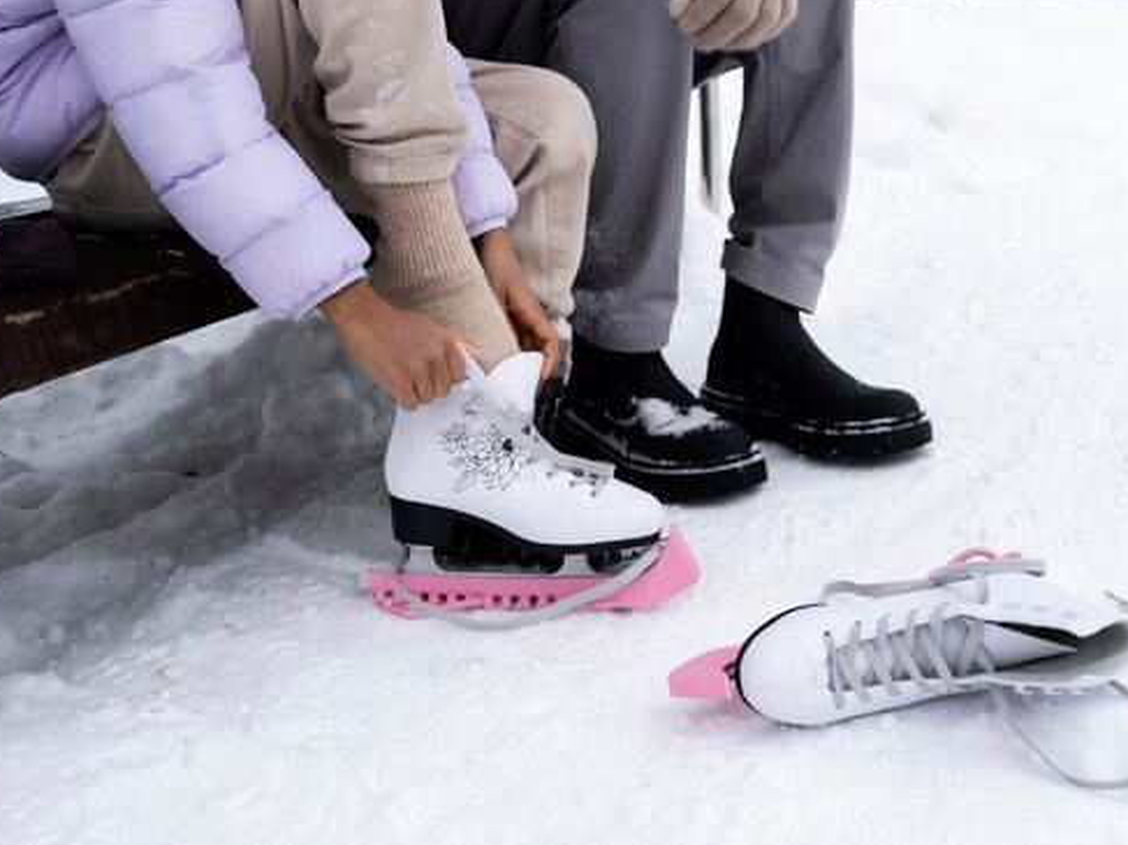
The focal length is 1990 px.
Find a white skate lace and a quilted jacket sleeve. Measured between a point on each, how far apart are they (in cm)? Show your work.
White skate lace: at (971, 654), depth ≈ 156.3 cm
Quilted jacket sleeve: at (478, 163), depth ≈ 177.4 cm
Offset in the image plane ≈ 57.6 cm
Depth offset = 177.4 − 156.3 = 21.1 cm
Distance = √(offset in the image plane² + depth offset²) = √(57.6² + 21.1²) = 61.3 cm
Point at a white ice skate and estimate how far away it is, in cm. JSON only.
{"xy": [962, 654], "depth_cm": 156.7}
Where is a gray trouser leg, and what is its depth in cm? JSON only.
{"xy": [797, 123], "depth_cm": 215.3}
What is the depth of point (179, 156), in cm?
158.9
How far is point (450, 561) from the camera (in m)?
1.815
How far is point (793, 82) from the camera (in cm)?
214.4
